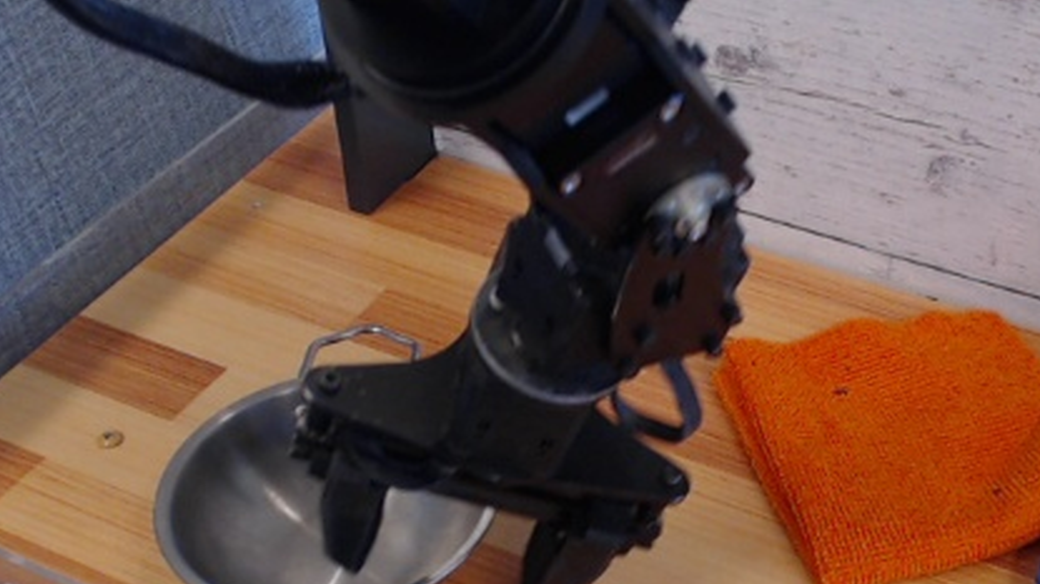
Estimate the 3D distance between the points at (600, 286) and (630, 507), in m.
0.097
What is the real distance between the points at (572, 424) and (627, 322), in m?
0.053
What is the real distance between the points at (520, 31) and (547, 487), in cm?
18.0
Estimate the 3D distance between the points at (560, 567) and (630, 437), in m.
0.042
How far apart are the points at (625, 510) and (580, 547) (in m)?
0.016
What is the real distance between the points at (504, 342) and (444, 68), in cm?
12.4
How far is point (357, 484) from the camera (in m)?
0.393
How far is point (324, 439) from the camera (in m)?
0.395
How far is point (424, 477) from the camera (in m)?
0.405
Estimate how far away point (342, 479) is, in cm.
39.1
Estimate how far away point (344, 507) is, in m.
0.401
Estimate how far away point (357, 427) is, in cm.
39.2
